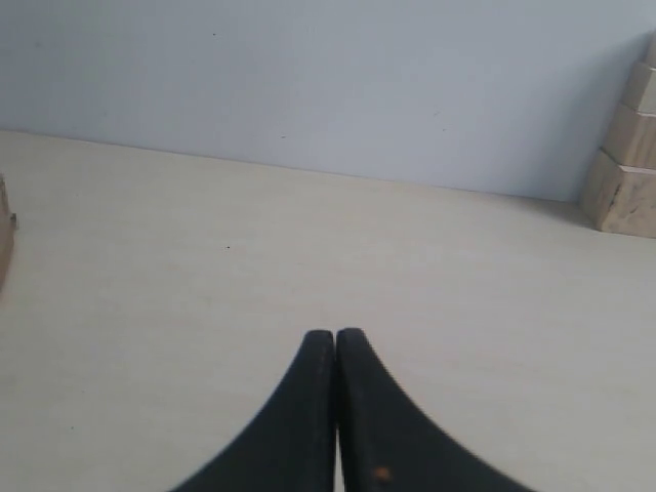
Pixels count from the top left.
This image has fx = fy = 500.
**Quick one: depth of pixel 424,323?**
The camera depth at pixel 424,323 is 0.43 m.

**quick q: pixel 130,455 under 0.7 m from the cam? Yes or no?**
yes

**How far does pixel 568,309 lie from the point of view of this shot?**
From the viewpoint of this photo, pixel 568,309 is 0.47 m away.

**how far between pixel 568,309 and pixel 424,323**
As the crow flies, pixel 568,309 to pixel 424,323 is 0.14 m.

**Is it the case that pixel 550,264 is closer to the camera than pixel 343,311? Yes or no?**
no

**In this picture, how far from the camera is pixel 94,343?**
From the look of it, pixel 94,343 is 0.38 m from the camera.

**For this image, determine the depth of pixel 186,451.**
In camera coordinates, pixel 186,451 has a depth of 0.31 m.

